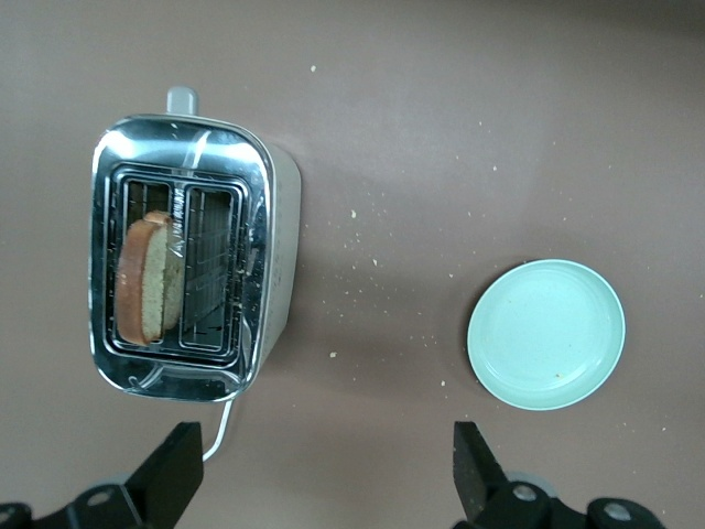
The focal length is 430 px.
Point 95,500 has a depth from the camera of 0.102 m.
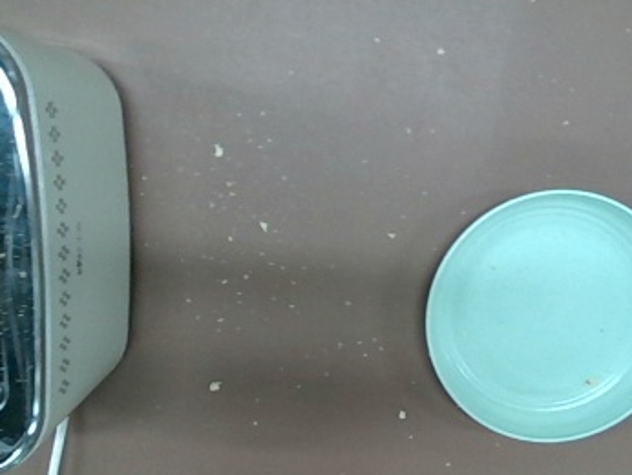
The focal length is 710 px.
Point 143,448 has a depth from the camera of 0.576 m.
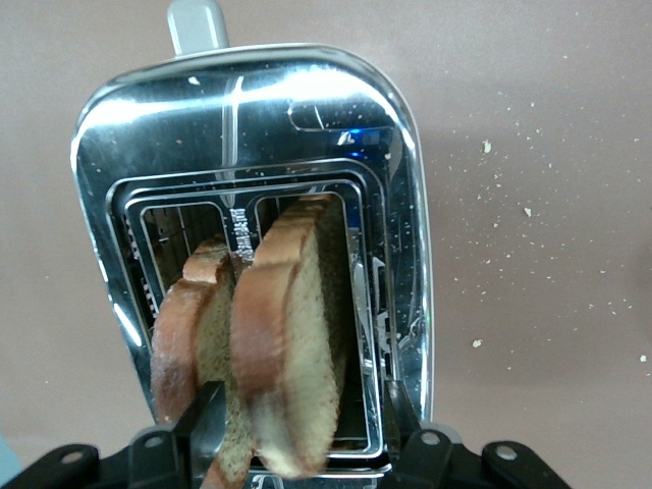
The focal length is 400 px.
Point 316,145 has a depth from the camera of 0.148 m.
